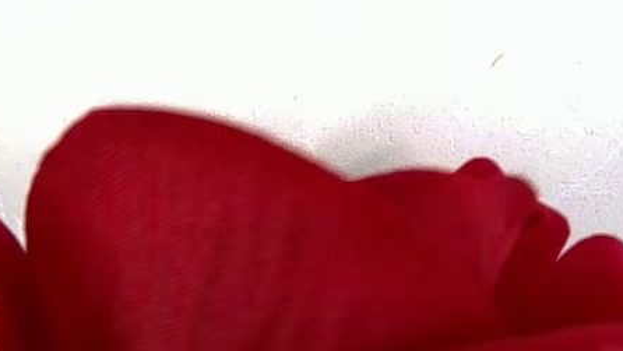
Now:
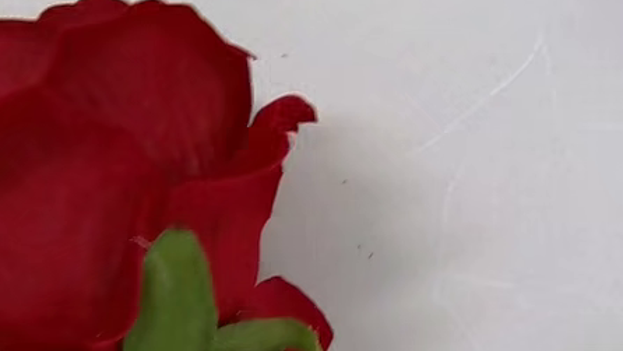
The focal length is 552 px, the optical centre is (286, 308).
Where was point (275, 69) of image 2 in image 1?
out of view
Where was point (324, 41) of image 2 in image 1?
out of view
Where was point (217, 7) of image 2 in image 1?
out of view
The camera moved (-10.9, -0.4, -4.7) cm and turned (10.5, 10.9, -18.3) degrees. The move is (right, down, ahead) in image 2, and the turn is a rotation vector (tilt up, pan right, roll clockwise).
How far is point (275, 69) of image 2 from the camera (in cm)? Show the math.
Same point in image 1: out of view, so can't triangulate
Depth ≈ 14.3 cm
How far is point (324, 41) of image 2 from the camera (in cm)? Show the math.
Same point in image 1: out of view, so can't triangulate
Depth ≈ 14.2 cm
